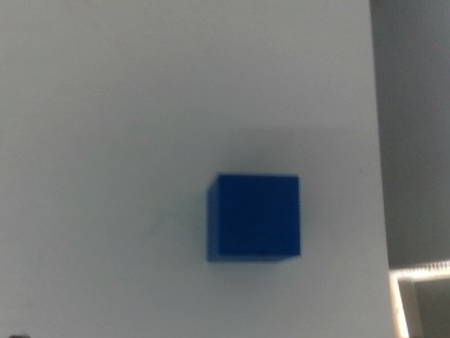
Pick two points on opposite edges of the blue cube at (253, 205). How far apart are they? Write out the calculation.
True size ≈ 5.0 cm
Edge pixels: (253, 175), (253, 260)
Size in pixels = 260 - 175 = 85 px
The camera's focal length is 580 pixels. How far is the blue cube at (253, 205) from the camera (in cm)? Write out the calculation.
Depth = focal length * true size / size in pixels = 580 * 5.0 / 85 = 34.1 cm
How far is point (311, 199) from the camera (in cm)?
39.1
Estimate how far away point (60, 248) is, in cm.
37.2
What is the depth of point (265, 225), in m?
0.33
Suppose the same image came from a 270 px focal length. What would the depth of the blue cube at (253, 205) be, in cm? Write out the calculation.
Depth = focal length * true size / size in pixels = 270 * 5.0 / 85 = 15.9 cm
